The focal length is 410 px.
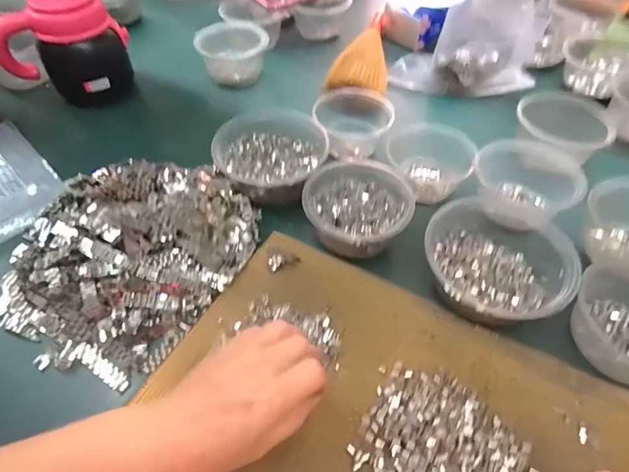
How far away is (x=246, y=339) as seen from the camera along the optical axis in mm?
299

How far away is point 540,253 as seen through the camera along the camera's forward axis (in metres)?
0.439

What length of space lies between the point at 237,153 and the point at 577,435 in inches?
17.26

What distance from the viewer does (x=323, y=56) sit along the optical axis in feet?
2.633

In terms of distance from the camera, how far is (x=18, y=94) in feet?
2.141

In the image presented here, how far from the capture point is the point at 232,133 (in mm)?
513

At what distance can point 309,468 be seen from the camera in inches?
12.38

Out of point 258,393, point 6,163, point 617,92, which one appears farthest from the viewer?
point 617,92

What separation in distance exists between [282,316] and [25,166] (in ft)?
1.337

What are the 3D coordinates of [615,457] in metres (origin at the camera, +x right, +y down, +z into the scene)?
(0.234, 0.172, 0.323)

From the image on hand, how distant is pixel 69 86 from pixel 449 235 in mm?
565

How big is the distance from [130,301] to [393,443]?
26.3 centimetres

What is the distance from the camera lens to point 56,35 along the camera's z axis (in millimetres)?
559

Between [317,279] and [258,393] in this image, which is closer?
[258,393]

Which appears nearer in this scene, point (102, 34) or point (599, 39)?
point (102, 34)

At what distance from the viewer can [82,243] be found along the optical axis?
1.341 feet

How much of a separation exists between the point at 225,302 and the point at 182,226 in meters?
0.091

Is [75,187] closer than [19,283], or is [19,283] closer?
[19,283]

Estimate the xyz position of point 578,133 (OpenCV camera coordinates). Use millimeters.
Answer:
(321, -124, 503)

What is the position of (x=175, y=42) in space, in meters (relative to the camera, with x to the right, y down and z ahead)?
(-0.299, -0.415, 0.890)

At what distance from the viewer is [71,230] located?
420 millimetres

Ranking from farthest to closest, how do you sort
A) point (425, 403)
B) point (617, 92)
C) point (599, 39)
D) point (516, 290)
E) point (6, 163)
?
point (599, 39)
point (617, 92)
point (6, 163)
point (516, 290)
point (425, 403)

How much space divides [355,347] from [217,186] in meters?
0.250
